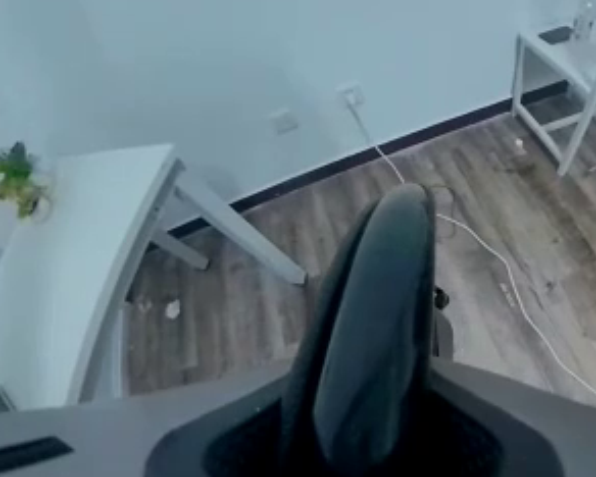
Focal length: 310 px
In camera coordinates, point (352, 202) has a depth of 129.4 centimeters.
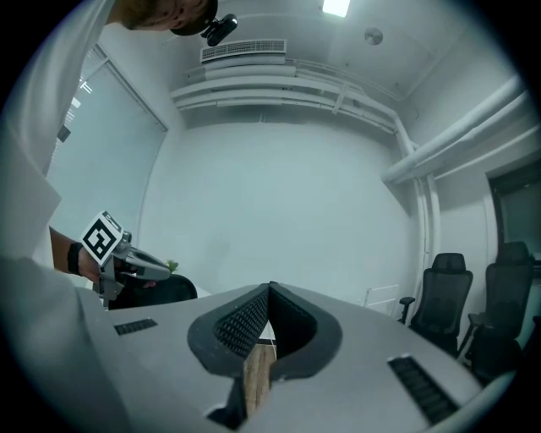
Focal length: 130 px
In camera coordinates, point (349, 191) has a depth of 131.0 centimeters.
